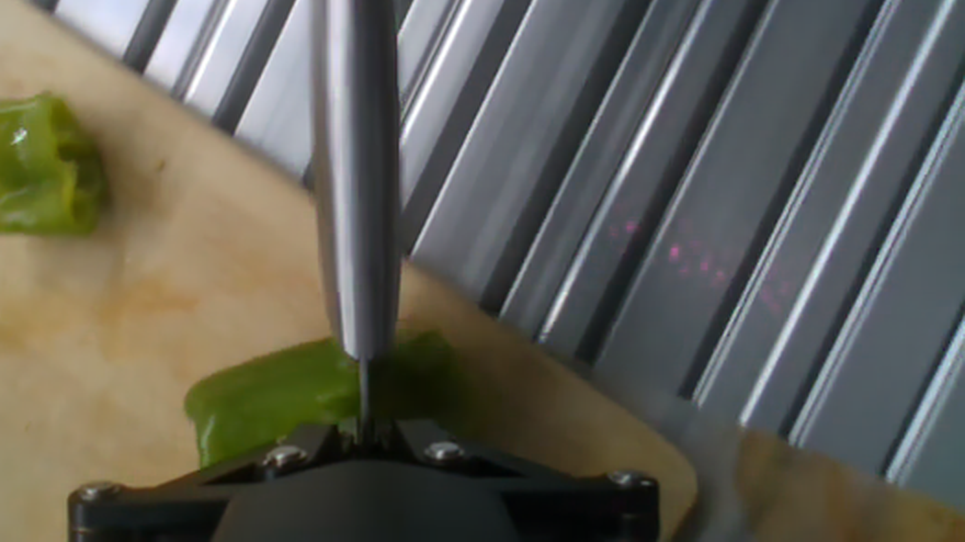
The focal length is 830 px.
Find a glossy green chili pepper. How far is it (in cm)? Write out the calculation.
Position in the image: (39, 155)
Edges: (31, 97), (52, 233)
Size in pixels = sqrt((52 - 31)**2 + (233 - 97)**2) = 138 px
Actual size ~ 4.5 cm
Distance from the camera = focal length * actual size / size in pixels = 830 * 4.5 / 138 = 27.1 cm
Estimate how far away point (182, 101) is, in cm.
31.0
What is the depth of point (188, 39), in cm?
31.0
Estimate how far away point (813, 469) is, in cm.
30.4
